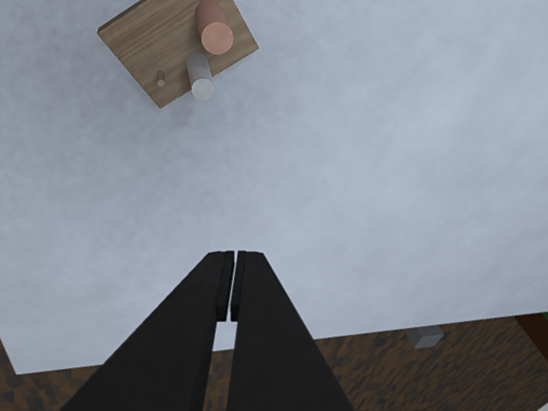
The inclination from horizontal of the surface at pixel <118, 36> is 0°.
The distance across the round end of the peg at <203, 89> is 13 millimetres.
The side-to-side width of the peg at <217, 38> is 17 millimetres.
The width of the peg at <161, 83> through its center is 4 millimetres.
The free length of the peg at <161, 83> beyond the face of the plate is 14 millimetres.
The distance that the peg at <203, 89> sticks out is 39 millimetres.
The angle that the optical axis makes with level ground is 46°.
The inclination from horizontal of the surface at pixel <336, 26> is 0°.
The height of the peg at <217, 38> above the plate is 39 millimetres.
